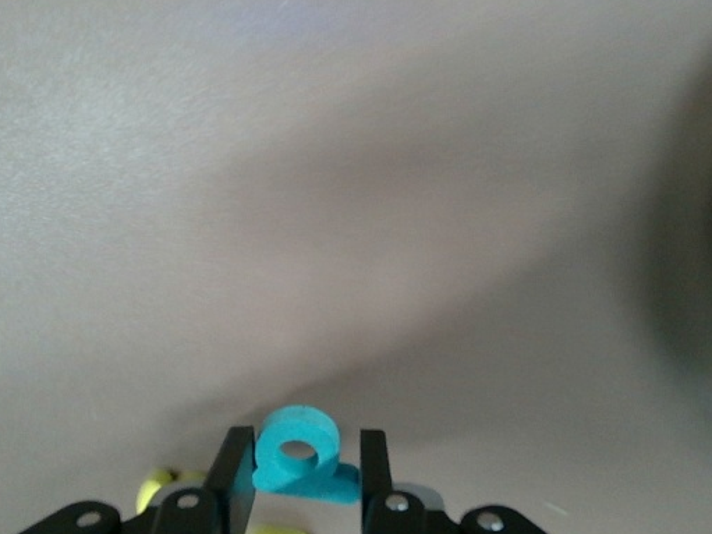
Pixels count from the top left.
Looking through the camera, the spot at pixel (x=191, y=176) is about 15.9 centimeters away.
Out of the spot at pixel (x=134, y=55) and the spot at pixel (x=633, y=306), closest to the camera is the spot at pixel (x=134, y=55).
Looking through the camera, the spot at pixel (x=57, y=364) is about 17.0 centimeters away.
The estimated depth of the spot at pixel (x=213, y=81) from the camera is 15.3 centimeters.
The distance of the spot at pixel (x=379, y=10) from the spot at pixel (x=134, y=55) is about 7.0 centimeters.
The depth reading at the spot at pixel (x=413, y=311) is 17.2 centimeters.
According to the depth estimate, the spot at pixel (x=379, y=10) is 15.1 centimeters from the camera.
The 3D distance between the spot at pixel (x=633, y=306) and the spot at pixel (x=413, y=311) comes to 7.1 centimeters.
